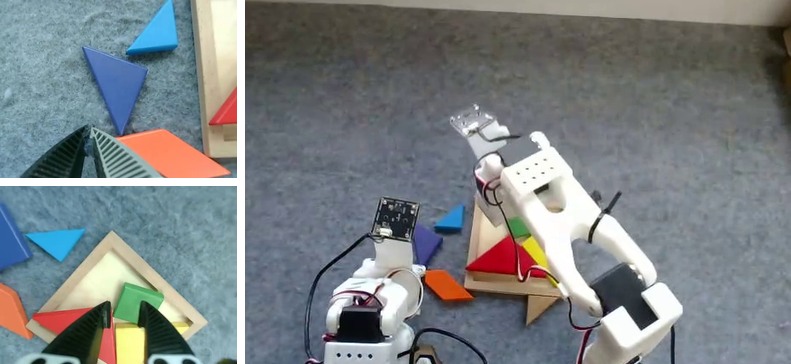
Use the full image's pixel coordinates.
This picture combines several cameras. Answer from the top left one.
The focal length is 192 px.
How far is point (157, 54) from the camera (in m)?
0.14
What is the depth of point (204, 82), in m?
0.12
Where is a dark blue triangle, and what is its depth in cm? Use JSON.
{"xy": [117, 85], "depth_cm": 12.6}
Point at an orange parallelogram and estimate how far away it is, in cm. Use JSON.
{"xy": [168, 154], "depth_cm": 12.0}
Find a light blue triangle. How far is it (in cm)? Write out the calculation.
Pixel: (158, 32)
Edges: (147, 25), (175, 48)
Apparent size = √((175 − 147)² + (48 − 25)²) = 36 px
Actual size ≈ 2.4 cm
Distance = focal length × actual size ÷ apparent size = 192 × 2.4 ÷ 36 = 12.8 cm
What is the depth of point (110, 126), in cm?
13.4
